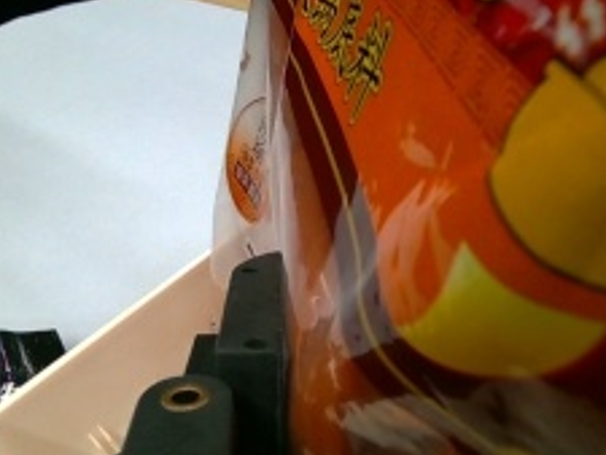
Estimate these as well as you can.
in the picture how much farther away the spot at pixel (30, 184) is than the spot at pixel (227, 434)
About 29.6 centimetres.
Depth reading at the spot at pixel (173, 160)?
Maybe 36.5 centimetres.
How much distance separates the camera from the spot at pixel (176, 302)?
Roughly 21.1 centimetres.
